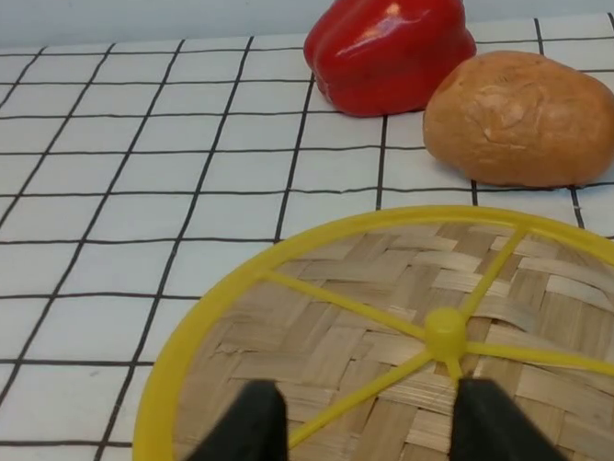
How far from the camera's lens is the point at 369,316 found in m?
0.299

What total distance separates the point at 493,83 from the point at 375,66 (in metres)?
0.088

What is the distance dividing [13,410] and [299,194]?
0.165 m

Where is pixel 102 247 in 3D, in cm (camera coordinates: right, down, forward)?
(-9.6, 0.8, 39.6)

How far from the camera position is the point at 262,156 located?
1.457 feet

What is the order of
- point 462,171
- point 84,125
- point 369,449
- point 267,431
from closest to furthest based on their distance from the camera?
point 267,431 < point 369,449 < point 462,171 < point 84,125

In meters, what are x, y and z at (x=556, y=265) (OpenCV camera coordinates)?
(0.098, 0.014, 0.321)

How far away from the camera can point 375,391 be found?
0.268m

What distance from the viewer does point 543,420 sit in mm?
254

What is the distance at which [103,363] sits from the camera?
13.28 inches

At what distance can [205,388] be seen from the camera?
29.5 centimetres

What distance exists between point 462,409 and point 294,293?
221 mm

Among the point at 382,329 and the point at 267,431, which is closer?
the point at 267,431

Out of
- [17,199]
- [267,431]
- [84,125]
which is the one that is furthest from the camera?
[84,125]

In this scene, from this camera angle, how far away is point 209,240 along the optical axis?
0.392 meters

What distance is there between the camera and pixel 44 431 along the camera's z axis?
313 millimetres

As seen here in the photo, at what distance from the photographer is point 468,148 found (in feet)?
1.250

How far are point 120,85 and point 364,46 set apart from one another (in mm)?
167

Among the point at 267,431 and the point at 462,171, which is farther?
the point at 462,171

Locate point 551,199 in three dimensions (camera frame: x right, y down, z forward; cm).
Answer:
(11.7, -1.5, 39.0)

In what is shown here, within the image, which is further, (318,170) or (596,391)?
(318,170)

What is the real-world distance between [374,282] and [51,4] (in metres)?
0.364

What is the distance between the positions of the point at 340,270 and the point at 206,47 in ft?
0.892
